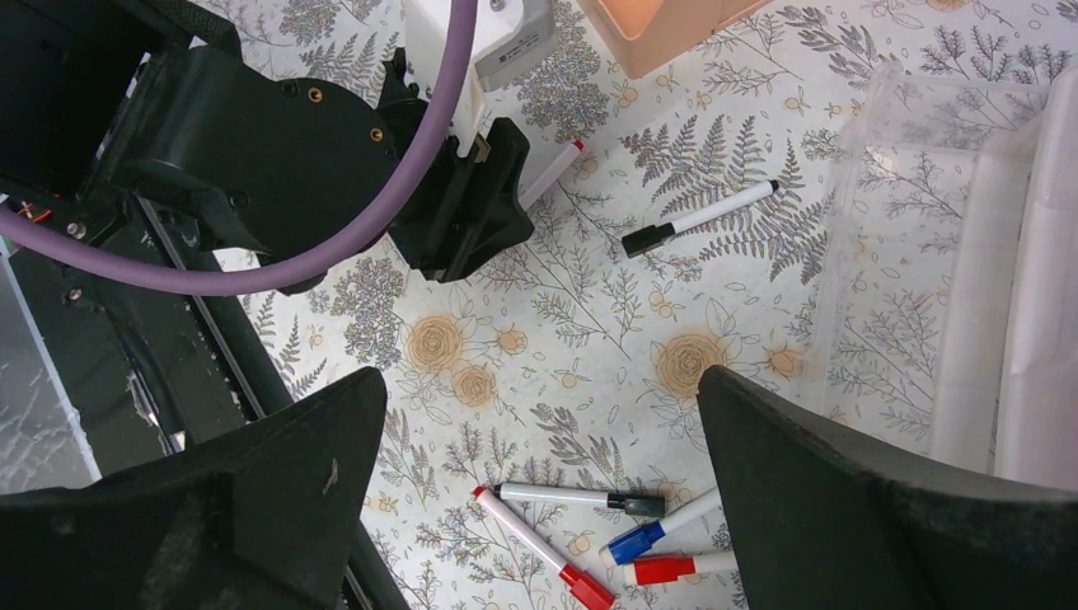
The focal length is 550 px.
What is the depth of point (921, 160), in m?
0.34
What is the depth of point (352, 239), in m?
0.17
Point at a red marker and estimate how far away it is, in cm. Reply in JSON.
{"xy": [652, 571], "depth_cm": 31.1}
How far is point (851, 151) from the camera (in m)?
0.35
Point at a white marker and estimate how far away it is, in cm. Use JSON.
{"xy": [648, 238], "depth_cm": 35.4}
